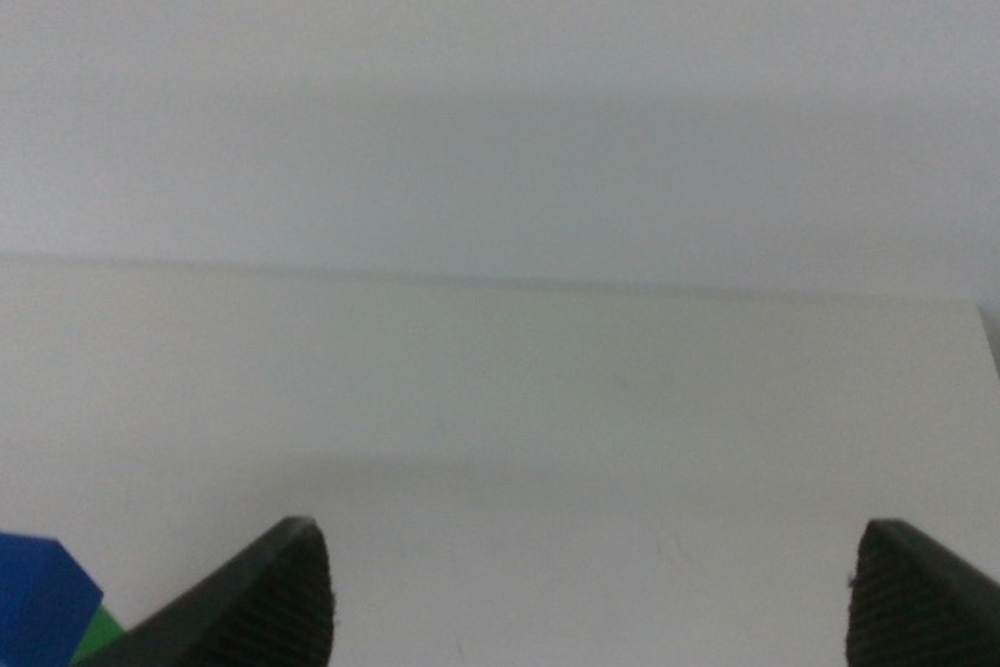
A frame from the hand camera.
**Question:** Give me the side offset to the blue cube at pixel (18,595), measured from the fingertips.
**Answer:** left: 223 millimetres

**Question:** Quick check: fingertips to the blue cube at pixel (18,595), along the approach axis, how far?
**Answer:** approx. 196 millimetres

